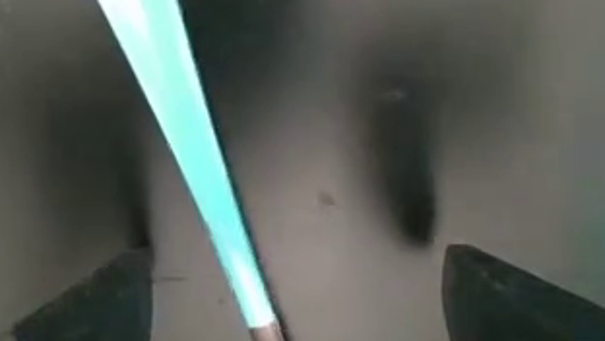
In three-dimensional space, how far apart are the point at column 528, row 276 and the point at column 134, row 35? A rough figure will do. approx. 3 inches
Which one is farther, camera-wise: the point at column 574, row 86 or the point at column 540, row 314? the point at column 574, row 86
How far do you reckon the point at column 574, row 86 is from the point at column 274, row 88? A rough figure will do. approx. 2 inches
